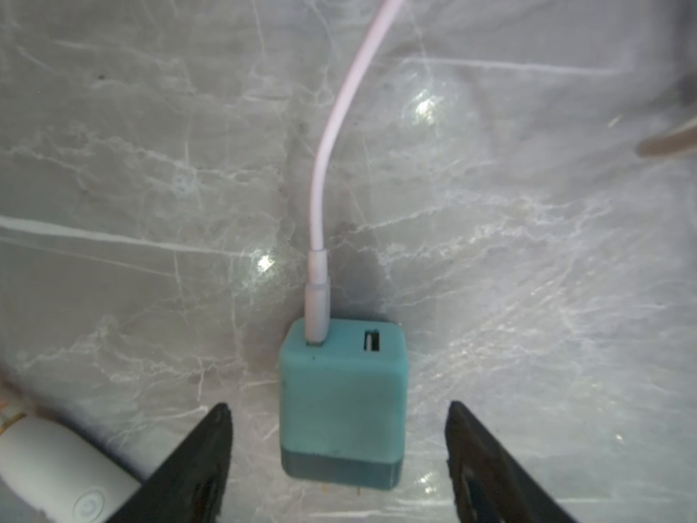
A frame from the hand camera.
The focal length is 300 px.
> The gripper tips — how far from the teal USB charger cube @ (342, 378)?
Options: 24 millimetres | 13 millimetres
13 millimetres
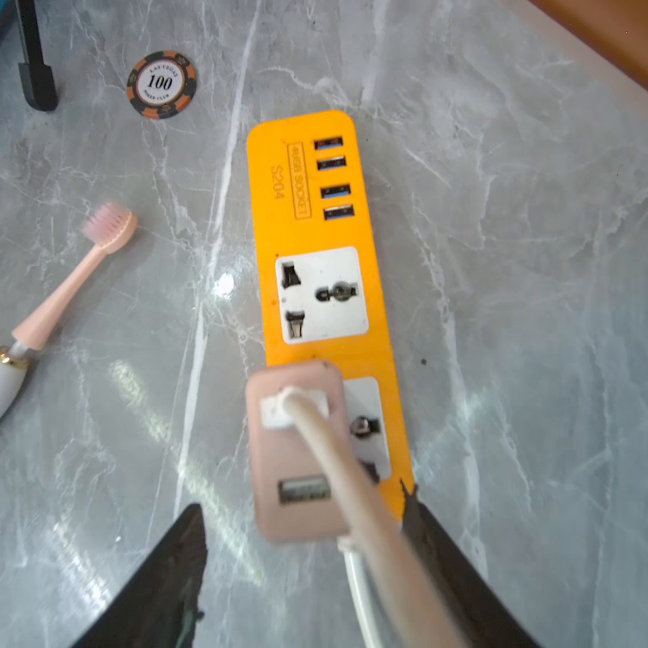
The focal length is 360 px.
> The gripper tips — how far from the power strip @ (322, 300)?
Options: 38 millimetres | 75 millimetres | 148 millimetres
75 millimetres
